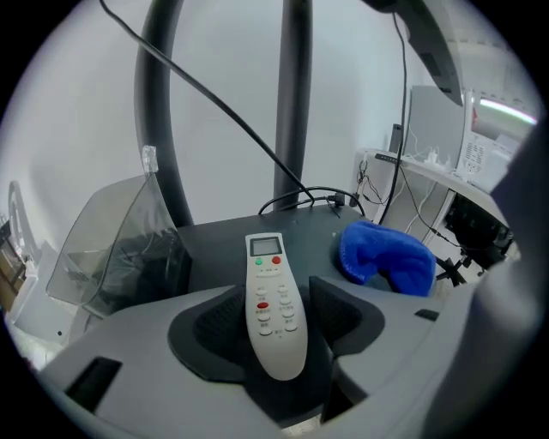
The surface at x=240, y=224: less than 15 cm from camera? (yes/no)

no

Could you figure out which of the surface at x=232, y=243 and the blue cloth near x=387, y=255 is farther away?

the surface at x=232, y=243

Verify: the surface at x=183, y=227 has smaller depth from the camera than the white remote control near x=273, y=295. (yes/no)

no

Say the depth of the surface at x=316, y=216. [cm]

21.3 cm.

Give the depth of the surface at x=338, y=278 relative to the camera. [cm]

Looks like 11.9 cm.

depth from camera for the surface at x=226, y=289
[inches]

Looks like 3.7 in.

